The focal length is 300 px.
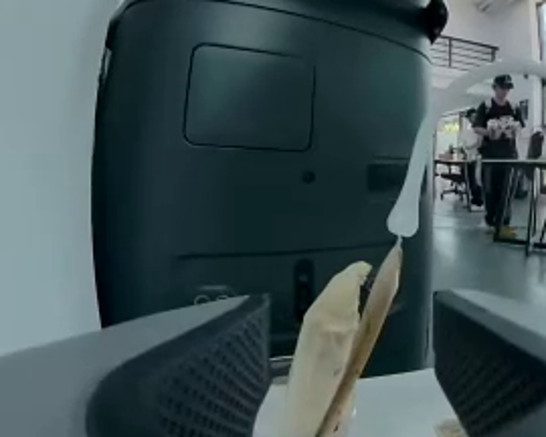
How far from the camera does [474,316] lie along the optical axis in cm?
6.8

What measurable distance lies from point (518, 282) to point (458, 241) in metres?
0.935

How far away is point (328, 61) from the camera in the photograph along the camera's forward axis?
36.6cm

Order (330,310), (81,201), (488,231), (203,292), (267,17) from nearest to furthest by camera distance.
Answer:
(330,310) < (81,201) < (267,17) < (203,292) < (488,231)

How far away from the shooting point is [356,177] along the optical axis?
409 mm

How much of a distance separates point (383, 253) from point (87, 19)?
0.466m

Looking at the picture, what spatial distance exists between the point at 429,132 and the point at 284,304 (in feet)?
0.961

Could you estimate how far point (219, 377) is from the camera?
0.282 ft

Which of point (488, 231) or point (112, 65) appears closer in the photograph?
point (112, 65)

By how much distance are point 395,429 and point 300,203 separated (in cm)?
27.2

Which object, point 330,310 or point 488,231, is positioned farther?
point 488,231

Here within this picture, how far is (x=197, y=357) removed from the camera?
0.077 m

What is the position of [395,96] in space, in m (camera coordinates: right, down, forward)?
(0.178, -0.180, 0.403)

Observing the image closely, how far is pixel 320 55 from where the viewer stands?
361mm

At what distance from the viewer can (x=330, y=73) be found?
0.369 metres

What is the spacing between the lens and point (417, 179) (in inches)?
10.24

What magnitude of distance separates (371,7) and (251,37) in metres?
0.191

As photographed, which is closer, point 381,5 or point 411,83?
point 381,5

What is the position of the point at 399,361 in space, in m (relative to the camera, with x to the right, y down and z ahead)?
(0.203, 0.256, 0.495)

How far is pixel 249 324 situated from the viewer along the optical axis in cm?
9.6

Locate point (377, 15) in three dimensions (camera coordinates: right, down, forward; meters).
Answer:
(0.143, -0.299, 0.368)

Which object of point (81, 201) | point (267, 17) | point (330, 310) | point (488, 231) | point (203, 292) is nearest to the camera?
point (330, 310)

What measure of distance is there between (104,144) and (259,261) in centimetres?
24.2
